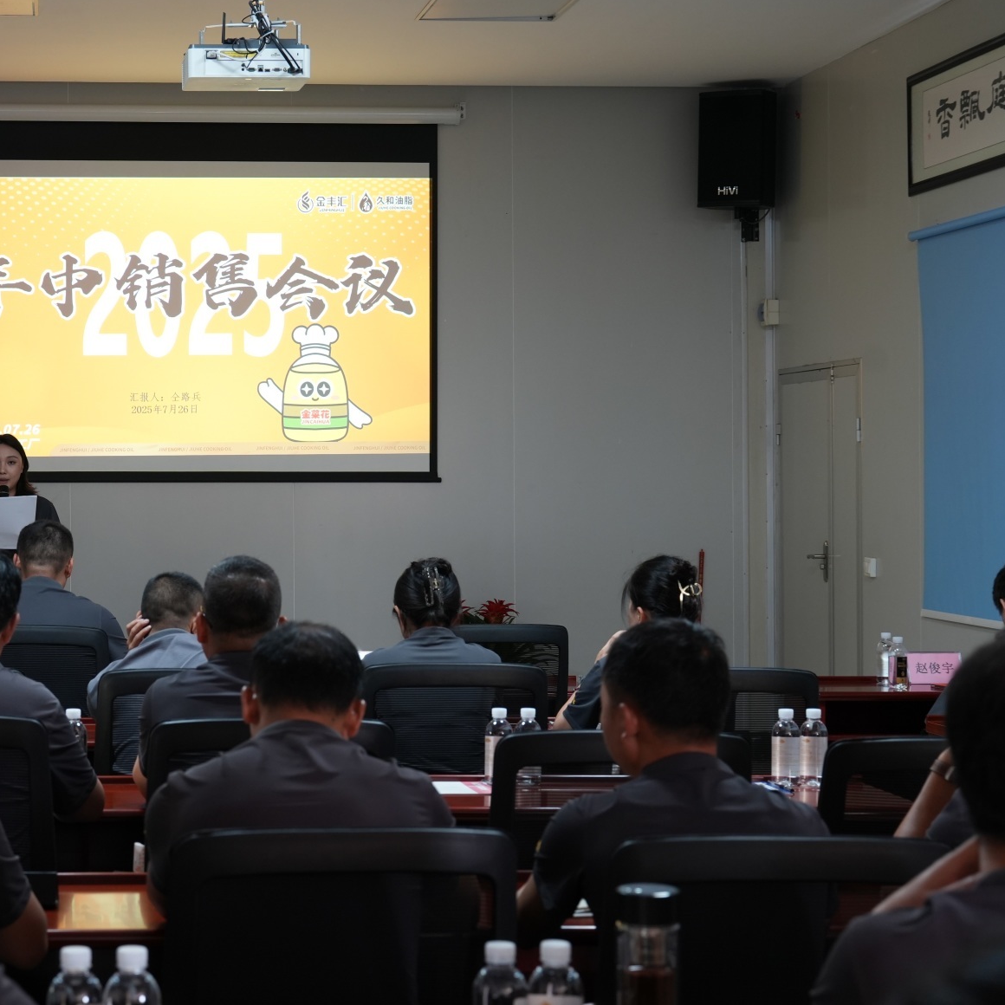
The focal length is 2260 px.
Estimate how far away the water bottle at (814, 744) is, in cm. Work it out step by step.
Endpoints: (815, 707), (813, 777)
Actual size ≈ 16.3 cm
Size in the image = sqrt((815 - 813)^2 + (777 - 707)^2) = 70 px
Distance from the camera = focal length * actual size / size in the image = 2260 * 16.3 / 70 = 526.3 cm
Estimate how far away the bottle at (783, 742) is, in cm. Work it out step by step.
Endpoints: (786, 707), (784, 786)
Actual size ≈ 18.2 cm
Size in the image = sqrt((786 - 784)^2 + (786 - 707)^2) = 79 px
Distance from the camera = focal length * actual size / size in the image = 2260 * 18.2 / 79 = 520.7 cm
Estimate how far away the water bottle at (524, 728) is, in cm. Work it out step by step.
Endpoints: (530, 707), (525, 785)
Actual size ≈ 17.8 cm
Size in the image = sqrt((530 - 525)^2 + (785 - 707)^2) = 78 px
Distance from the camera = focal length * actual size / size in the image = 2260 * 17.8 / 78 = 515.7 cm
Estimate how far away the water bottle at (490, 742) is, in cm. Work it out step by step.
Endpoints: (506, 708), (484, 775)
Actual size ≈ 16.3 cm
Size in the image = sqrt((506 - 484)^2 + (775 - 708)^2) = 71 px
Distance from the camera = focal length * actual size / size in the image = 2260 * 16.3 / 71 = 518.8 cm
